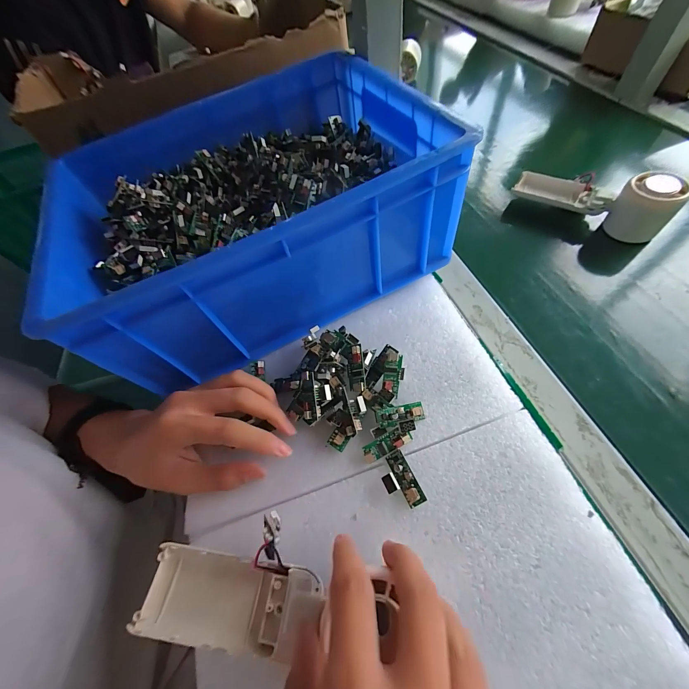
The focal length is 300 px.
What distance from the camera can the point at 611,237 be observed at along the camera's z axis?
0.371m

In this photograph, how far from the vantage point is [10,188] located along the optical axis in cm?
149.9

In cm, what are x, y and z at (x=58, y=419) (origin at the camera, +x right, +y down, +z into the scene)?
(-26.9, 7.1, 28.5)

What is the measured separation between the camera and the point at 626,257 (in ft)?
1.221

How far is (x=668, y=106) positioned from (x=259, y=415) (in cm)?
75.9

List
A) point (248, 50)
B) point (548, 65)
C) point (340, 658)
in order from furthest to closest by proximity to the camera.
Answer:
1. point (548, 65)
2. point (248, 50)
3. point (340, 658)

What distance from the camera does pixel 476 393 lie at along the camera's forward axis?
0.249m

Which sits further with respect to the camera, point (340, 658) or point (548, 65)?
point (548, 65)

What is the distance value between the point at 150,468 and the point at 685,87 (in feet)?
2.837

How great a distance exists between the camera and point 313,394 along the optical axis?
242mm

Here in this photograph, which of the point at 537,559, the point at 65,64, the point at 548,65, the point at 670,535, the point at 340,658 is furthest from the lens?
the point at 548,65

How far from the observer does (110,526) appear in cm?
27.8

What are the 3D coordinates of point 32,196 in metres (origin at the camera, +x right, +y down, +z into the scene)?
(-1.560, -0.739, 1.516)

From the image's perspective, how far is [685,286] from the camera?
2.550 ft

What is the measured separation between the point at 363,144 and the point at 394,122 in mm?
35

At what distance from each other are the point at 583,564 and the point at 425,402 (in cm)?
13.6

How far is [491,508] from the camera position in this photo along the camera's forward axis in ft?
0.686

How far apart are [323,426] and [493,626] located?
0.528 ft

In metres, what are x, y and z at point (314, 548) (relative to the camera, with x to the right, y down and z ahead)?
(-0.020, 0.141, 0.210)

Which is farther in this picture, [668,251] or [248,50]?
[668,251]

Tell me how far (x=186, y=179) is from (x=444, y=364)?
1.090 feet

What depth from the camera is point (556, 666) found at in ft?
0.552

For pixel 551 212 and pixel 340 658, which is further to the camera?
pixel 551 212
